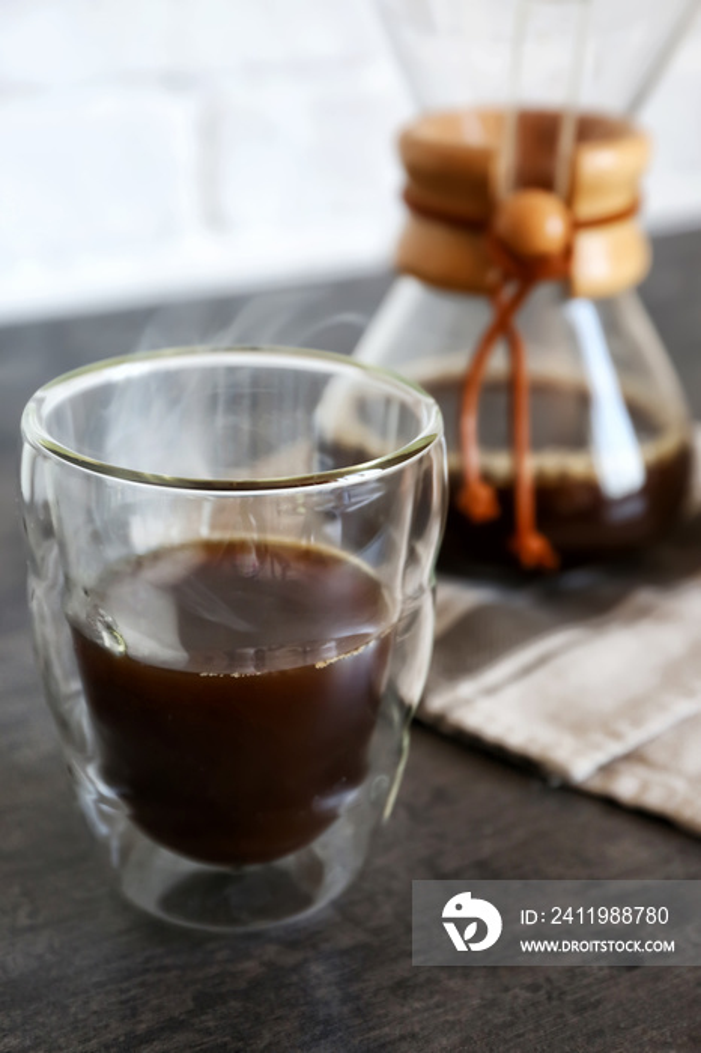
- the leather cord tie near (518, 271) distance to camera: 51.5 cm
- Euclidean the leather cord tie near (518, 271)–the glass rim near (214, 483): 17.6 cm
- depth of the spot at (552, 858): 43.0 cm
- the clear glass tumbler near (233, 614) depth: 38.5 cm
- viewer distance to the glass rim near (214, 483): 36.7 cm
- point-to-point distance the clear glass tumbler near (233, 614)–the spot at (411, 670): 5.6 cm
